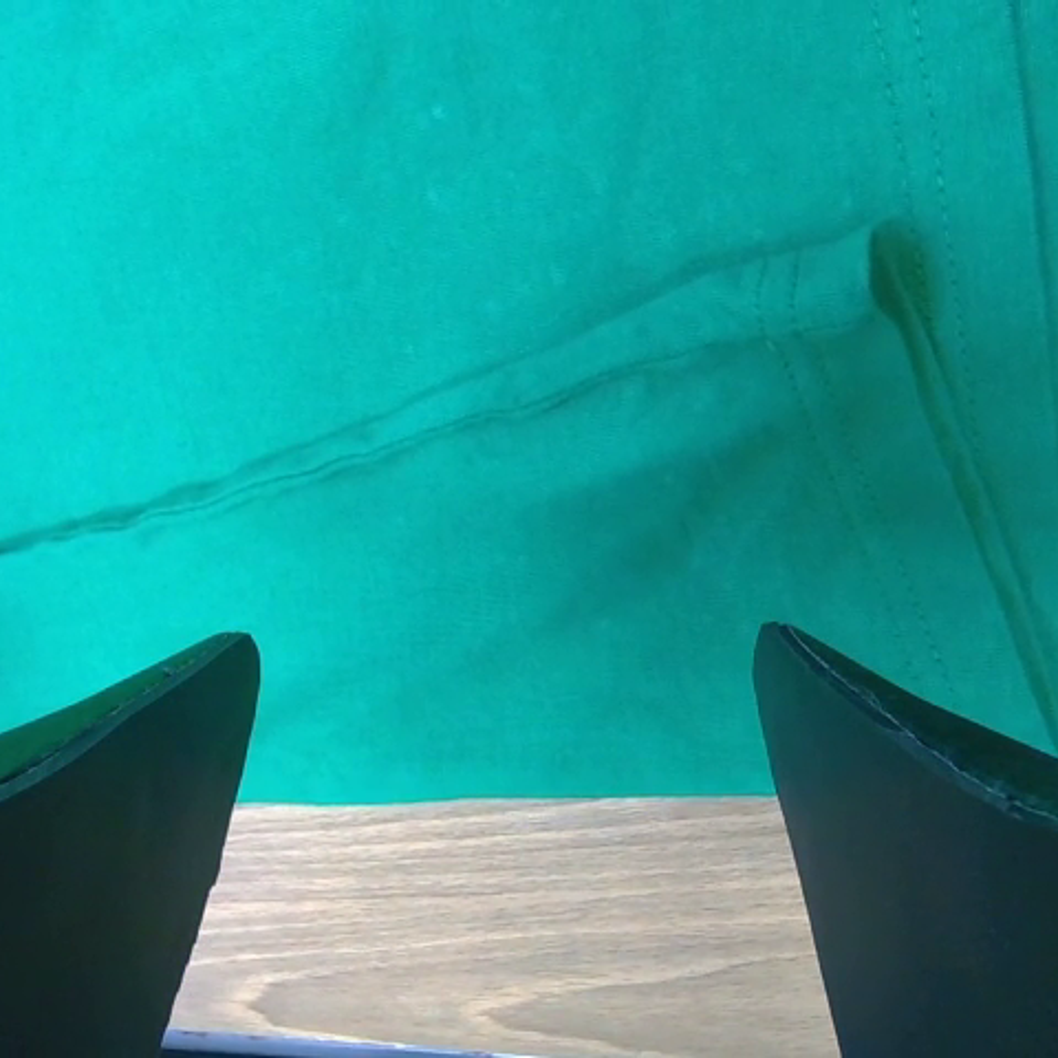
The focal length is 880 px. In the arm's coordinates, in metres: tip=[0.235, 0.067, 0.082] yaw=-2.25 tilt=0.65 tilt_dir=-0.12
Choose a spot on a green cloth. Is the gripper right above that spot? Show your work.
Green cloth: pixel (492, 353)
Going straight down, the gripper lands at: (606, 540)
Gap right in the picture ~ -0.026 m
Gap up in the picture ~ 0.042 m
Picture right, in the arm's axes = (cos(yaw), sin(yaw)) = (cos(-2.25), sin(-2.25)) = (-0.628, -0.778)
Picture up, in the arm's axes = (-sin(yaw), cos(yaw)) = (0.778, -0.628)
Move = gap right * picture right + gap up * picture up = -0.026 * (-0.628, -0.778) + 0.042 * (0.778, -0.628) = (0.049, -0.006) m
Goal = tip + move = (0.235, 0.067) + (0.049, -0.006) = (0.284, 0.061) m
Distance to move = sqrt(0.049**2 + (-0.006)**2) = 0.049 m
Lined up (within 0.02 m)? 0.049 >= 0.02, so no
